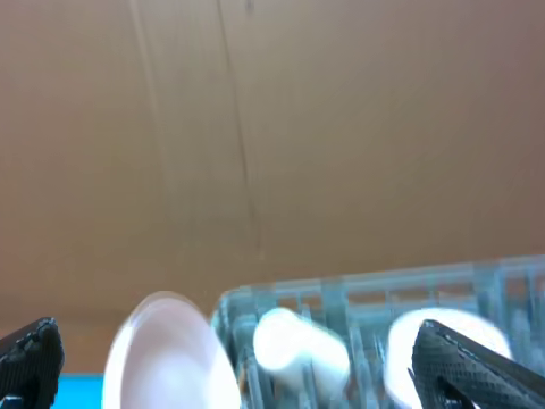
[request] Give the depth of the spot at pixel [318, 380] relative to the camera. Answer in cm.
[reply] The depth is 37.8 centimeters.
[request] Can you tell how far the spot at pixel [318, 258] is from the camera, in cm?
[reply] It's roughly 63.1 centimeters from the lens.
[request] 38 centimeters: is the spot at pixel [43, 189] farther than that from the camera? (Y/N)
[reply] Y
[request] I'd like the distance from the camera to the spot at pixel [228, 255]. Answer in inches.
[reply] Maybe 26.0 inches.
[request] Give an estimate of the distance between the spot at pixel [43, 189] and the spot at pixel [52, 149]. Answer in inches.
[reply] It's about 3.4 inches.
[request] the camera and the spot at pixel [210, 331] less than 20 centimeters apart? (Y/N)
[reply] N
